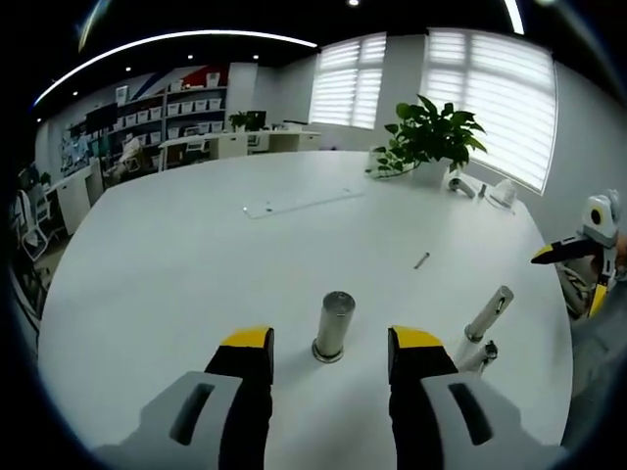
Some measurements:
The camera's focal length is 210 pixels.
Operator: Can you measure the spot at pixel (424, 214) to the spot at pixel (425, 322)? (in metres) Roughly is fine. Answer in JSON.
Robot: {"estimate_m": 0.32}
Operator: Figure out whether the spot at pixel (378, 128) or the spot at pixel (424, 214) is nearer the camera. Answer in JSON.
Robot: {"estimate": "spot at pixel (424, 214)"}
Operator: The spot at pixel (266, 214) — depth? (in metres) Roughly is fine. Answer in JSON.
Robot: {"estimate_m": 0.35}
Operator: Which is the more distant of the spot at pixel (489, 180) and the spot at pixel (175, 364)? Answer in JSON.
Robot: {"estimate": "spot at pixel (489, 180)"}
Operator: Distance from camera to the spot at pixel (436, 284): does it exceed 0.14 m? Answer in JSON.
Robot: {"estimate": true}
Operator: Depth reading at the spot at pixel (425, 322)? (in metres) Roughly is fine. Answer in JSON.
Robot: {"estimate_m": 0.19}
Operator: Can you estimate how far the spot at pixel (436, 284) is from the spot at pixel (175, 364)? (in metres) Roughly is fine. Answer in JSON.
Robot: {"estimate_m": 0.30}
